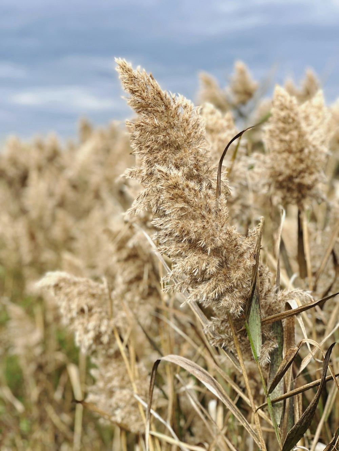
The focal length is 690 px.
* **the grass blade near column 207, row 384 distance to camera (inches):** 27
